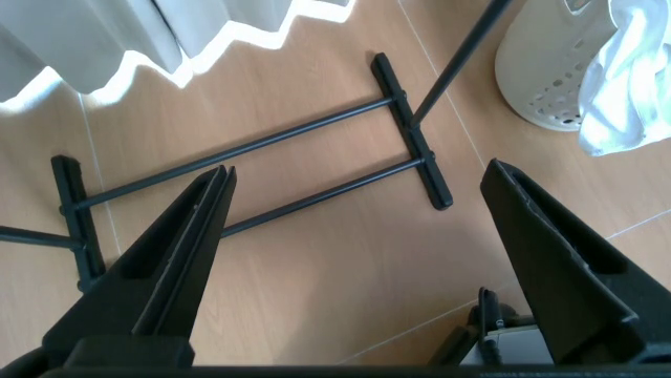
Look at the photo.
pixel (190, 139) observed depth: 78 centimeters.
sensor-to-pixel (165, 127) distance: 78 centimeters.
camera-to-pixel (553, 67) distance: 66 centimeters.
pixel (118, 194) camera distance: 72 centimeters.
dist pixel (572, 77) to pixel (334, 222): 55 centimeters.
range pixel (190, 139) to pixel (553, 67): 78 centimeters.
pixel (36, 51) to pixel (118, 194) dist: 29 centimeters.
